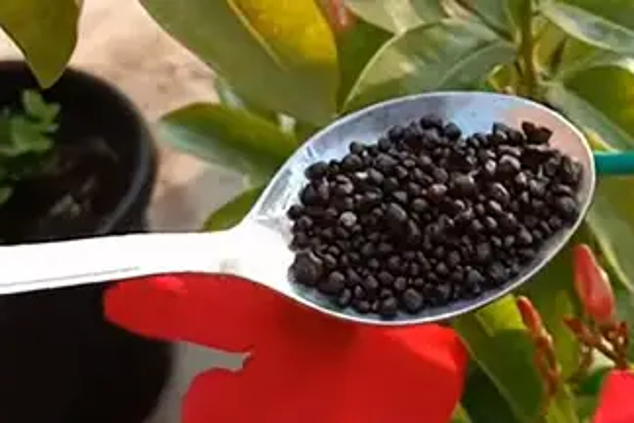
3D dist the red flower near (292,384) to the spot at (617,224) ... 3.6 in
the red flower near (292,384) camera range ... 19.1 in
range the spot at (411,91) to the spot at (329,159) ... 1.0 in
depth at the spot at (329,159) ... 20.1 in
